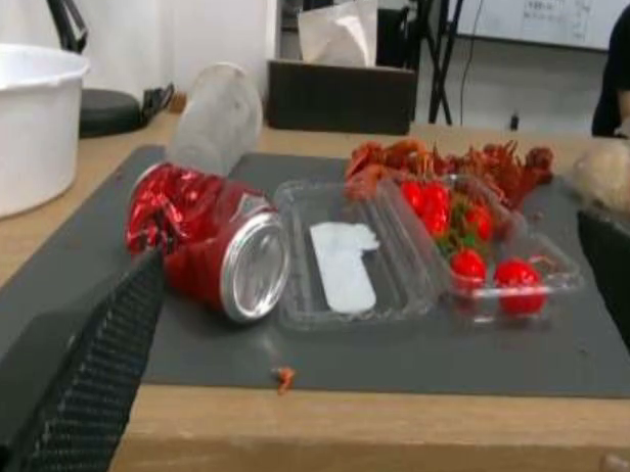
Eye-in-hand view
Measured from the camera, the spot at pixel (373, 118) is 78 cm away.
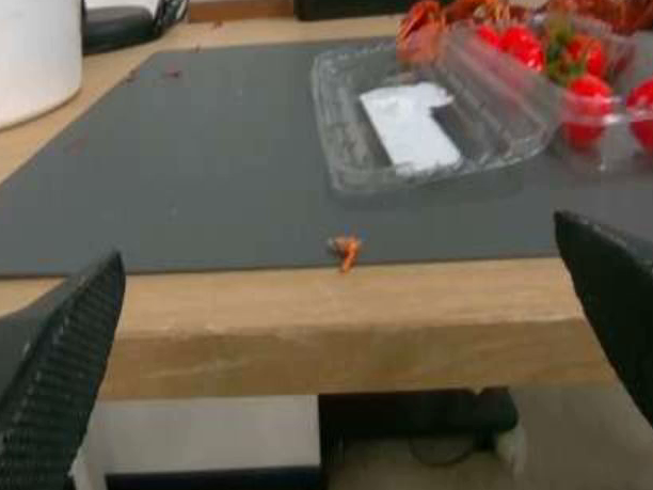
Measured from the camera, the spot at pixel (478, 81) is 32 cm away.
